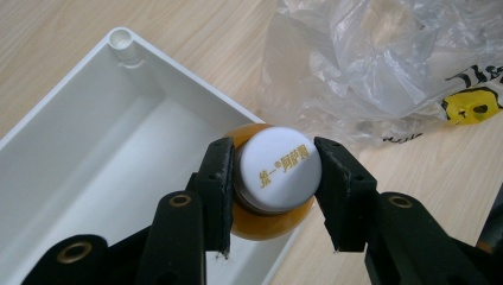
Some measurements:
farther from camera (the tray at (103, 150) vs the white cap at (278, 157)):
The tray
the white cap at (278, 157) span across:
3 cm
